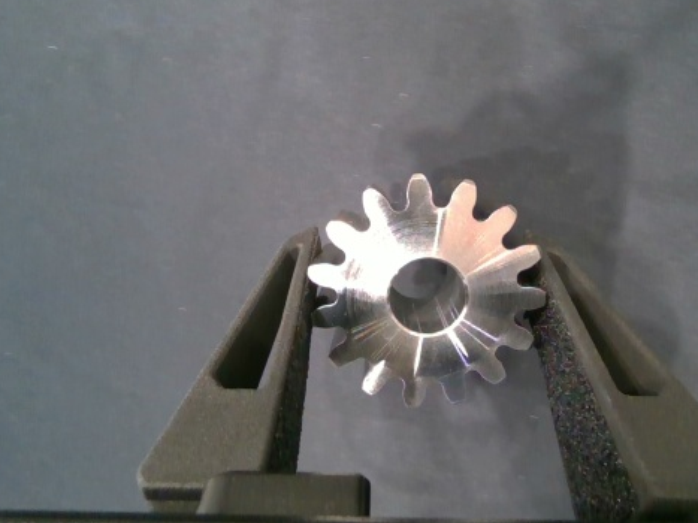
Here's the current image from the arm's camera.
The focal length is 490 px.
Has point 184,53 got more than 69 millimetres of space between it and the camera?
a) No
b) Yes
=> b
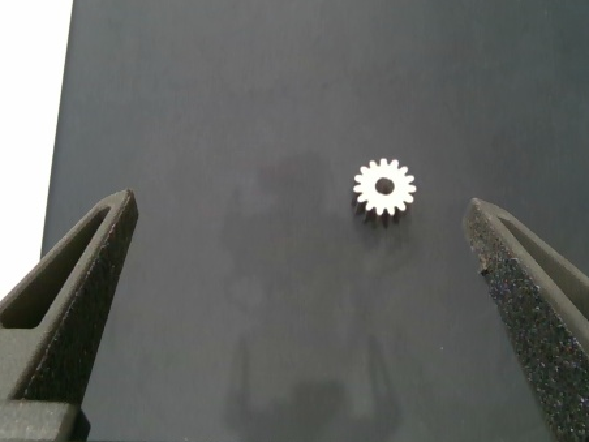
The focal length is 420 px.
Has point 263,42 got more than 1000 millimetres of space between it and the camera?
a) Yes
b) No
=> b
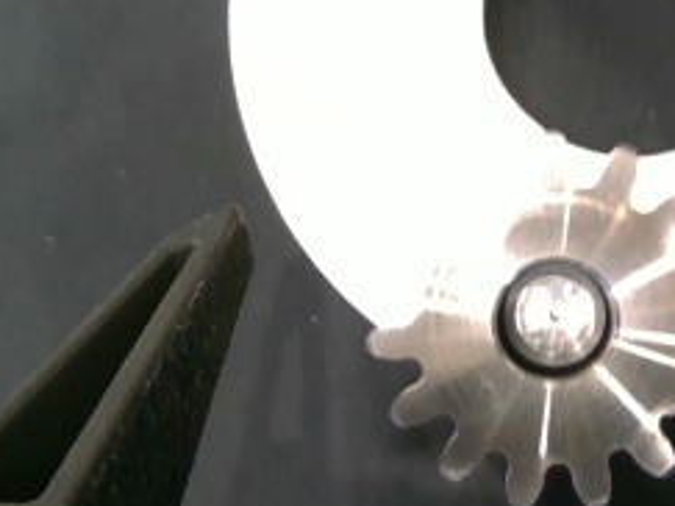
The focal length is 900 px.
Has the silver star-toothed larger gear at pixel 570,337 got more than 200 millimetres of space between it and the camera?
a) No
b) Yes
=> a
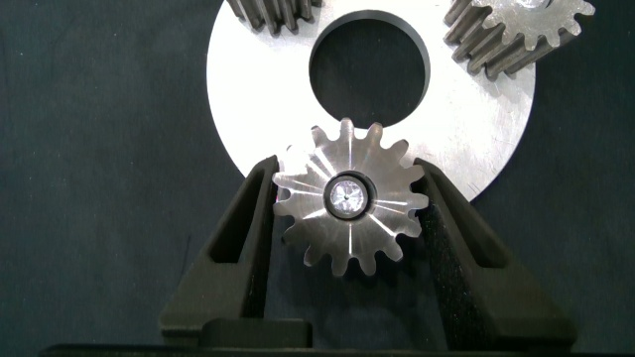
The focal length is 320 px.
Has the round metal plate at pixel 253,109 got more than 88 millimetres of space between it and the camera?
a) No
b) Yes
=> b
